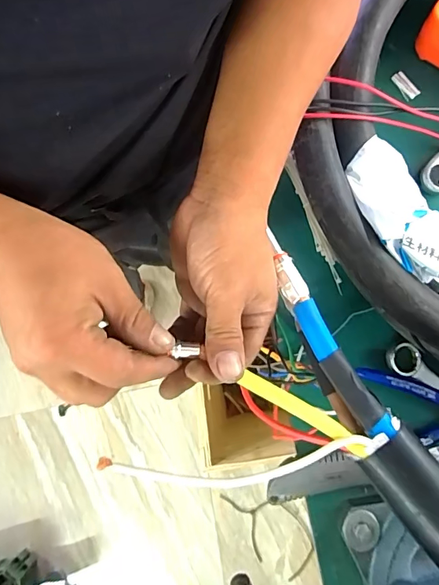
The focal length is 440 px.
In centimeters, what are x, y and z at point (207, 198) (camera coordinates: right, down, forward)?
(-0.6, -6.8, 28.7)

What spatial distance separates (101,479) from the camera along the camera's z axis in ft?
4.330

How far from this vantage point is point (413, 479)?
0.902 feet

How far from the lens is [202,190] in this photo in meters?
0.291

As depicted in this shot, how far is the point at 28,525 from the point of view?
1.335 meters

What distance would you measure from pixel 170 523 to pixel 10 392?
568mm

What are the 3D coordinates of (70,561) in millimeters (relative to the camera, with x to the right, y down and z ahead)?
(-368, 652, 1323)

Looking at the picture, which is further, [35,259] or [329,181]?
[329,181]

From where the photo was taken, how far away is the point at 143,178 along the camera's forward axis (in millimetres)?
316

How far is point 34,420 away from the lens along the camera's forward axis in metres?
1.355

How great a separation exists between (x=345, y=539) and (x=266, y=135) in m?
0.342

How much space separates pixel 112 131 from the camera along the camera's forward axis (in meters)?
0.257

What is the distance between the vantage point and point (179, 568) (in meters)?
1.306

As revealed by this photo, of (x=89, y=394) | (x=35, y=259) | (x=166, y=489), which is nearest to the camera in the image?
(x=35, y=259)

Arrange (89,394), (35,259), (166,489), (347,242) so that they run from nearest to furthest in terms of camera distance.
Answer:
1. (35,259)
2. (89,394)
3. (347,242)
4. (166,489)

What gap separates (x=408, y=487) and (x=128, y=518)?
118.6 cm

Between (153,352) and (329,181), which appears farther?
(329,181)

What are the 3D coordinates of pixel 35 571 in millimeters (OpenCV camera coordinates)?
(-450, 667, 1315)

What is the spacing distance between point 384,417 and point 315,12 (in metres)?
0.265

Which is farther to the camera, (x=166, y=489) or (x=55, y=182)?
(x=166, y=489)

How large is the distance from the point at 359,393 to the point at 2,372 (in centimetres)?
130.5

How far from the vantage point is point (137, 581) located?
51.95 inches

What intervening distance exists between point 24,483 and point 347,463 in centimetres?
118.7
